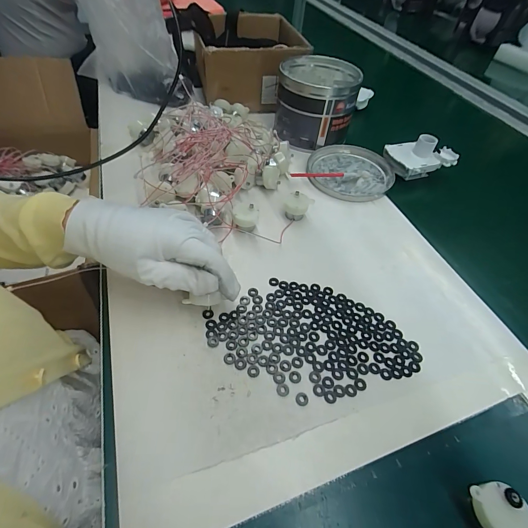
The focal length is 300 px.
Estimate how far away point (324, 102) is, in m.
0.455
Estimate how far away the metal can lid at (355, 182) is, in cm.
47.0
